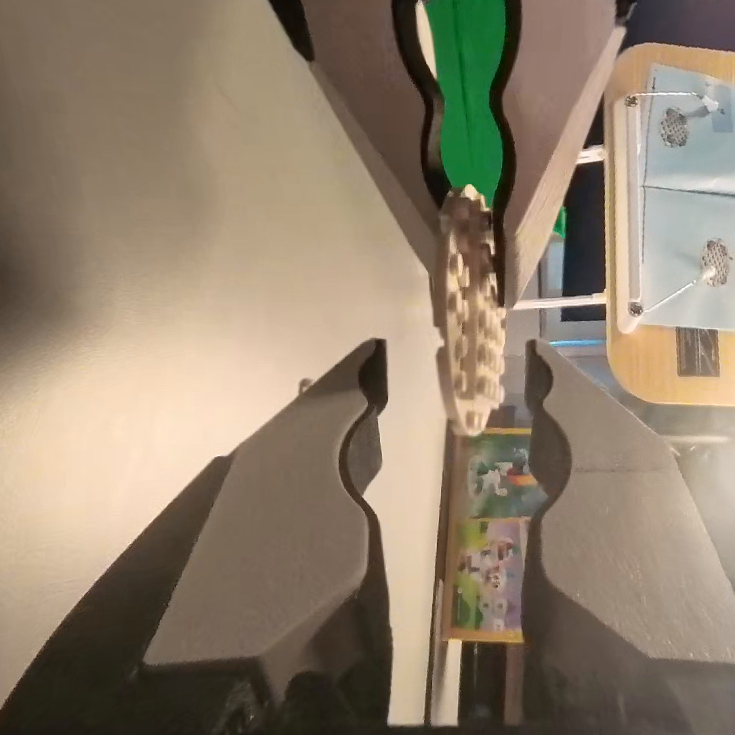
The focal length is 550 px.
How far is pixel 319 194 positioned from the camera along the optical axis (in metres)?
0.24

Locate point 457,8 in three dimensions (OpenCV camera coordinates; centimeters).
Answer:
(4.5, -16.1, 25.2)

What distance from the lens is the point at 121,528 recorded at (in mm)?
131

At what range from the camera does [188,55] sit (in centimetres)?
15.9

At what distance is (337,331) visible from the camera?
0.25 metres

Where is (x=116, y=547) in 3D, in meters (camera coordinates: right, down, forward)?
(-0.053, 0.040, 0.129)

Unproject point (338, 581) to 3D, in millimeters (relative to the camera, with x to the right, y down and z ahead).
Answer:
(-3, 29, 73)

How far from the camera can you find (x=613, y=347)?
44.9 cm

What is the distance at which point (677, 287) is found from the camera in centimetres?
44.9

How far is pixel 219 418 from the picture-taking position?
0.547 ft

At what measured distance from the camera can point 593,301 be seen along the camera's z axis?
0.48 m

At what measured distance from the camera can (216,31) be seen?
0.563ft
